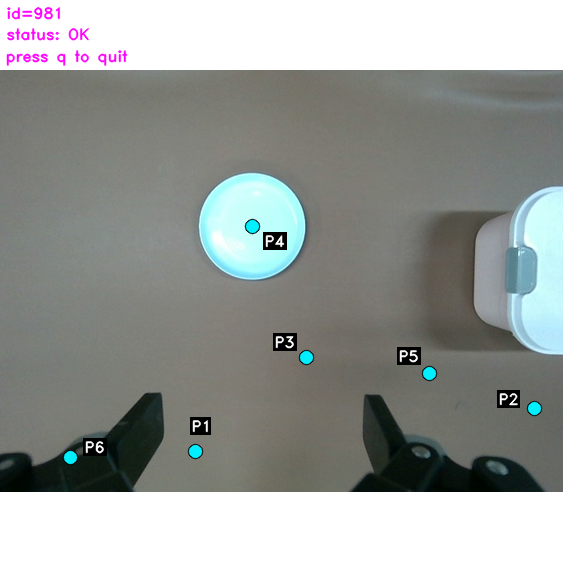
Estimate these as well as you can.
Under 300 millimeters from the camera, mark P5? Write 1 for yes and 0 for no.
0
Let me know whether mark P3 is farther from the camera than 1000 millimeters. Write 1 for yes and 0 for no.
0
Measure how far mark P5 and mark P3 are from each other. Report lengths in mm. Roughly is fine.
roughly 233 millimeters
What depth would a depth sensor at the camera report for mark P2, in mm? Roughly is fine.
roughly 641 millimeters
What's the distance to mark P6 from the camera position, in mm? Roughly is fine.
roughly 101 millimeters
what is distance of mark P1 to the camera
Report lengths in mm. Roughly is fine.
roughly 625 millimeters
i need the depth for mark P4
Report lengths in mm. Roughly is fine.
roughly 605 millimeters
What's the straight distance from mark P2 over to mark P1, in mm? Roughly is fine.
roughly 642 millimeters
